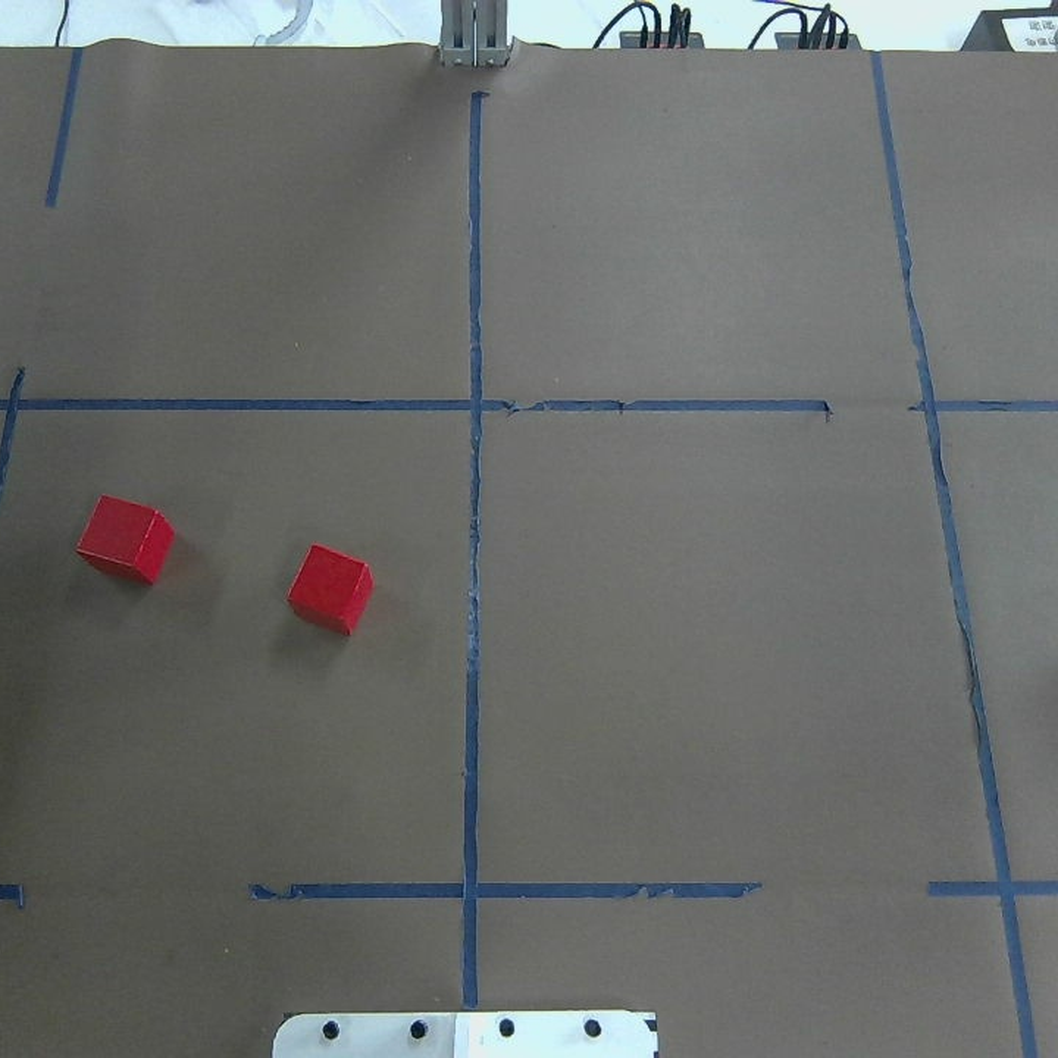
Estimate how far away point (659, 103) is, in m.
1.023
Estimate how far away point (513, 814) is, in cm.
77.6
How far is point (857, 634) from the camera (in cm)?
82.7
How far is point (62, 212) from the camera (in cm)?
96.6
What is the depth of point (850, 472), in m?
0.884
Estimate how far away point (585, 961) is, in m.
0.738
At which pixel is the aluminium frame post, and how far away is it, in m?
(473, 33), 0.993 m
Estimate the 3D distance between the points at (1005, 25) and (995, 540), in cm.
60.8
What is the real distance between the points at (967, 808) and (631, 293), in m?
0.514
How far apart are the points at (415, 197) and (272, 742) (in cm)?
52.2
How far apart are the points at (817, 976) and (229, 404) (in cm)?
65.1
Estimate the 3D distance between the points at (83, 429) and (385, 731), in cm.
37.5
